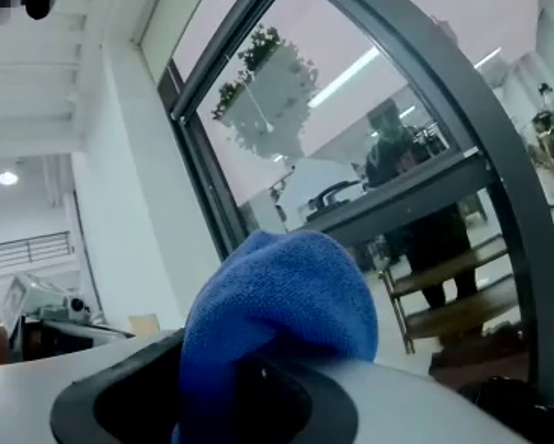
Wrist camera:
Taking 2 inches as the threshold, is the cloth at 275,305 beyond it from the camera? Answer in JSON.
=> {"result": true}
please estimate depth for the spot at pixel 9,145
Measure in inches. Answer in JSON.
=> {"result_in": 40.0}
What's the z-distance of the spot at pixel 12,355 from the camera in inches? Answer in JSON.
=> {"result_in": 4.5}
Who's closer to the camera, the spot at pixel 272,296 or the spot at pixel 376,183? Answer in JSON.
=> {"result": "spot at pixel 272,296"}
Nearer to camera: the spot at pixel 338,127, or the spot at pixel 139,44? Answer in JSON.
=> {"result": "spot at pixel 338,127"}
Camera distance of the spot at pixel 132,95 in inches? Answer in JSON.
=> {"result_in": 35.4}
